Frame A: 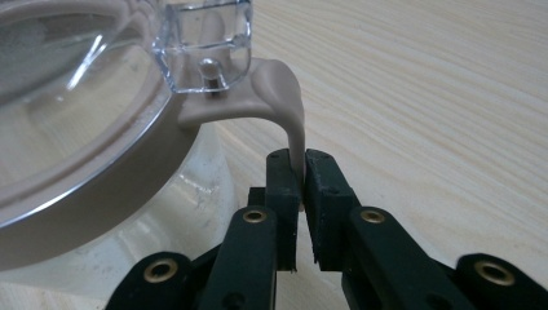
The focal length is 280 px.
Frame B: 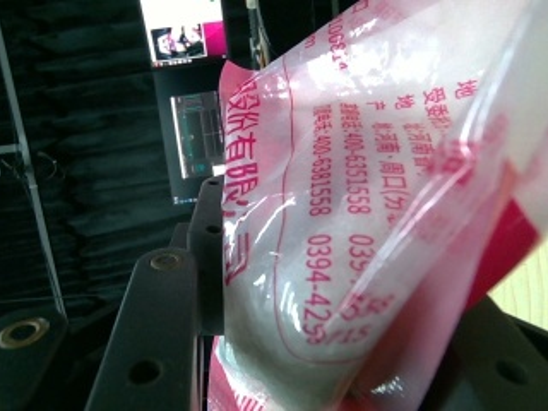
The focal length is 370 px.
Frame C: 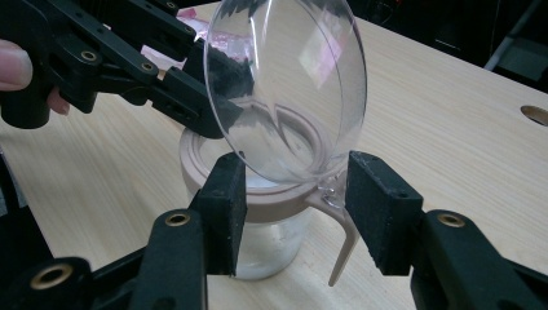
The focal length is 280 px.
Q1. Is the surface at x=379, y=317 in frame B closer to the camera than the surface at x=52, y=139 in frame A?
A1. Yes

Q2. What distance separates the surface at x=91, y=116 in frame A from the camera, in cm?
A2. ~17.8 centimeters

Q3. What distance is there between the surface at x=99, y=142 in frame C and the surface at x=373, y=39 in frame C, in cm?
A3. ~46.1 centimeters

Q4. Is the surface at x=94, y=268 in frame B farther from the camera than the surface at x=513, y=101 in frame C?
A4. Yes

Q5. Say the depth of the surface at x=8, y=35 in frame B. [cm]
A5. ~296.3 centimeters

